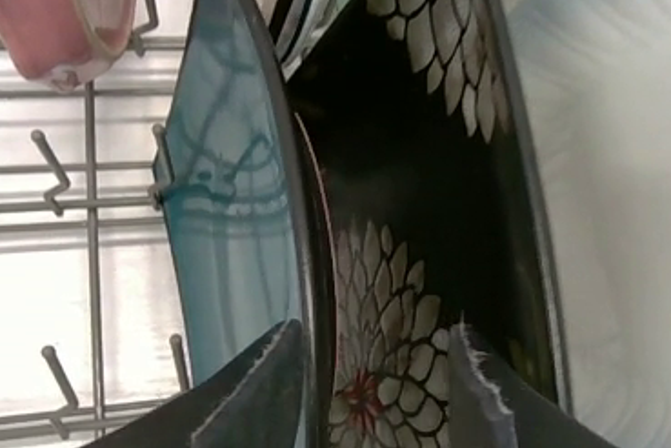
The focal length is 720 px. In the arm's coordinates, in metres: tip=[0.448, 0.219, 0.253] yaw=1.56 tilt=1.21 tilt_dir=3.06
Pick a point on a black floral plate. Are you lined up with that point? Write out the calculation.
Black floral plate: pixel (406, 97)
Going straight down, the gripper lands at: (308, 429)
Gap right in the picture: about 0.020 m
Gap up in the picture: about 0.104 m
Picture right, in the arm's axes = (cos(yaw), sin(yaw)) = (cos(1.56), sin(1.56)) = (0.011, 1.000)
Picture up, in the arm's axes = (-sin(yaw), cos(yaw)) = (-1.000, 0.011)
Move = gap right * picture right + gap up * picture up = 0.020 * (0.011, 1.000) + 0.104 * (-1.000, 0.011) = (-0.104, 0.021) m
New position = tip + move = (0.448, 0.219) + (-0.104, 0.021) = (0.344, 0.240) m
Distance to move = sqrt((-0.104)^2 + 0.021^2) = 0.106 m
Lined up (within 0.02 m)? 0.106 >= 0.02, so no
